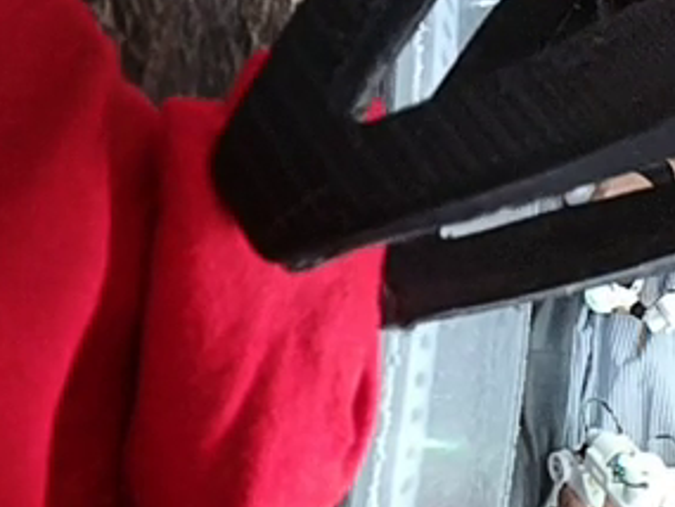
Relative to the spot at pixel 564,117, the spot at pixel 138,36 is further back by 2.7 centimetres.
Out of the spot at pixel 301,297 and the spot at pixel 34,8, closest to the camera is the spot at pixel 34,8.
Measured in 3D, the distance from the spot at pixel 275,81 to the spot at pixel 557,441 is 91.8 centimetres.
